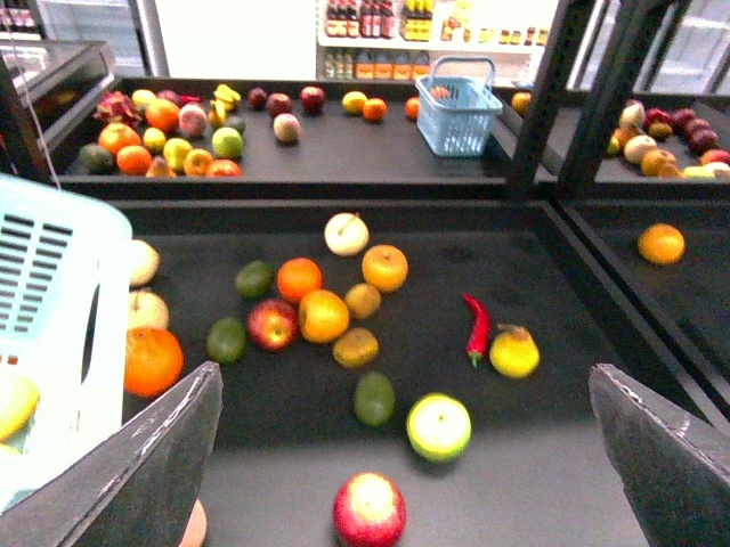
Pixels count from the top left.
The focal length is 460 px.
- sensor-to-point x=202, y=143 distance: 147cm
- greater camera distance (point x=398, y=476, the yellow pear seen at x=513, y=350): the yellow pear seen at x=513, y=350
- camera-to-red chili seen at x=475, y=328 distance: 80cm
- front-most of point x=62, y=60, point x=75, y=296: point x=75, y=296
- point x=135, y=434 range from camera: 8cm
